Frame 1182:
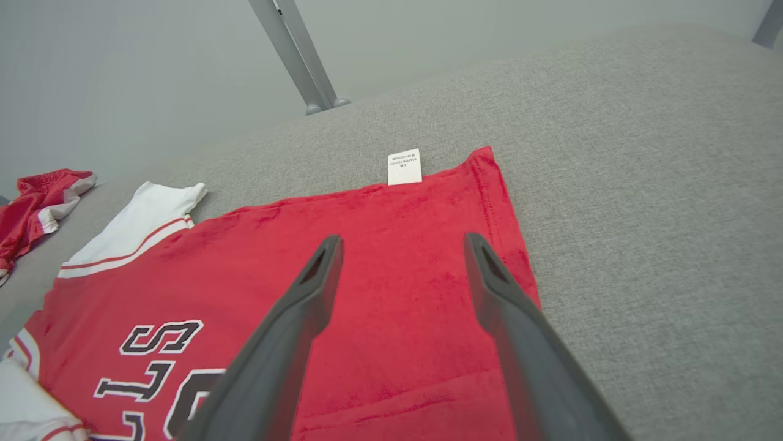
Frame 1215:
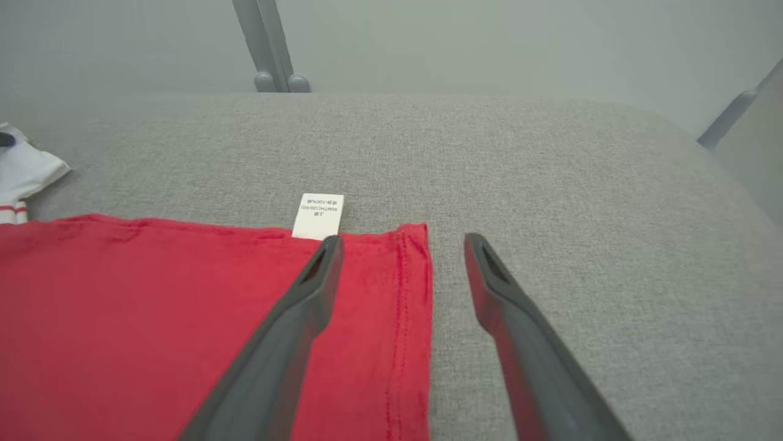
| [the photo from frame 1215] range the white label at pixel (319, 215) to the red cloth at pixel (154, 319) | 10.1 centimeters |
